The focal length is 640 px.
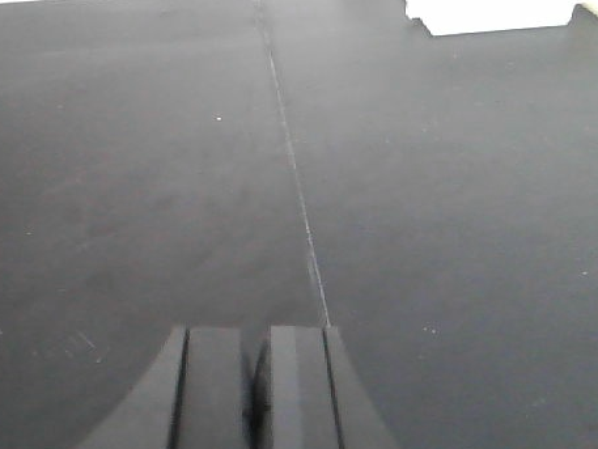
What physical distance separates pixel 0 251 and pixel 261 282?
0.156m

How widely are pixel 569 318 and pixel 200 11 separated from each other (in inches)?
21.14

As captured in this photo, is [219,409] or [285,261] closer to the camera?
[219,409]

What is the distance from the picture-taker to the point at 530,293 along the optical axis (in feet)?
1.086

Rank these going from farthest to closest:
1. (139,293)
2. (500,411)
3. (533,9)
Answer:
(533,9) > (139,293) > (500,411)

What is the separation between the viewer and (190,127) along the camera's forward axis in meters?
0.487

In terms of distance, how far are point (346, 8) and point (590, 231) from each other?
1.365 ft

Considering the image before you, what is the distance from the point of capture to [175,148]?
1.513 feet

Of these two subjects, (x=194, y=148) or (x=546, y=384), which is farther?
(x=194, y=148)

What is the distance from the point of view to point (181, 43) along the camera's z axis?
629mm

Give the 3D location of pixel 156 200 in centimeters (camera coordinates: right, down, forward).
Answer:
(-9.1, -1.5, 40.8)

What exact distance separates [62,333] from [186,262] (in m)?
0.076

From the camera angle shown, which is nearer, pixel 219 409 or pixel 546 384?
pixel 219 409

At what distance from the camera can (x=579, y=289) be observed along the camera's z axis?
0.334 metres

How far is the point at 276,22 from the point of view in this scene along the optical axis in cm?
67.3

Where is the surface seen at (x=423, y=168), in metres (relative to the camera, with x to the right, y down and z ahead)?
(0.081, -0.037, 0.427)

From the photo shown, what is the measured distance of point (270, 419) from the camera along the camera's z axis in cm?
8.8

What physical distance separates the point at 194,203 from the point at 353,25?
33.6cm

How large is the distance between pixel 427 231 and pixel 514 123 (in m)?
0.149

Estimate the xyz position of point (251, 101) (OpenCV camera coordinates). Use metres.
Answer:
(-0.038, -0.100, 0.520)

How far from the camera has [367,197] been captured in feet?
1.322

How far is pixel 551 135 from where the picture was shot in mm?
460

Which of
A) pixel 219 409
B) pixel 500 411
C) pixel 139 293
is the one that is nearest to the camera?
pixel 219 409
